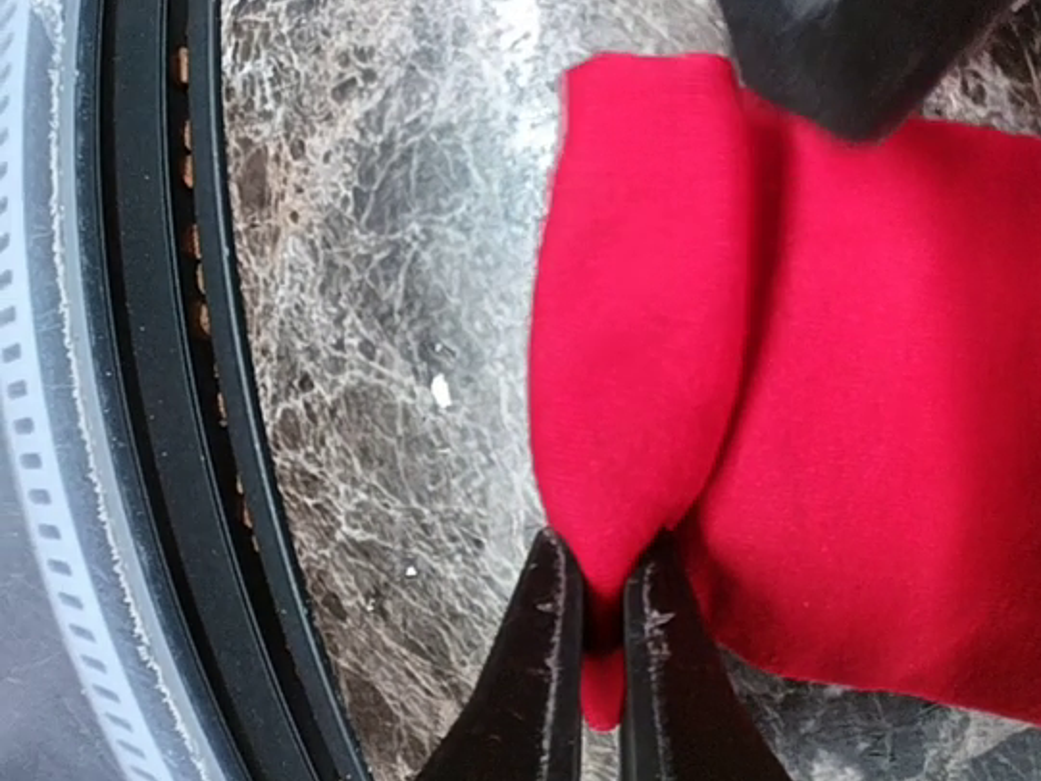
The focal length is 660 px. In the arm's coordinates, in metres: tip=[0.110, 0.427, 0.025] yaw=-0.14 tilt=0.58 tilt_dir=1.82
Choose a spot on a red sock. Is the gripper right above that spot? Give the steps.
Red sock: at (913, 377)
Going straight down, the gripper lands at: (605, 567)
Error right in the picture: about 0.038 m
Error up in the picture: about 0.024 m
Picture right, in the arm's axes = (cos(yaw), sin(yaw)) = (cos(-0.14), sin(-0.14)) = (0.990, -0.140)
Picture up, in the arm's axes = (-sin(yaw), cos(yaw)) = (0.140, 0.990)
Move = error right * picture right + error up * picture up = 0.038 * (0.990, -0.140) + 0.024 * (0.140, 0.990) = (0.041, 0.018) m
Goal = tip + move = (0.110, 0.427) + (0.041, 0.018) = (0.151, 0.445) m
Length of the move = sqrt(0.041^2 + 0.018^2) = 0.045 m
Lined up (within 0.02 m)? 0.045 >= 0.02, so no
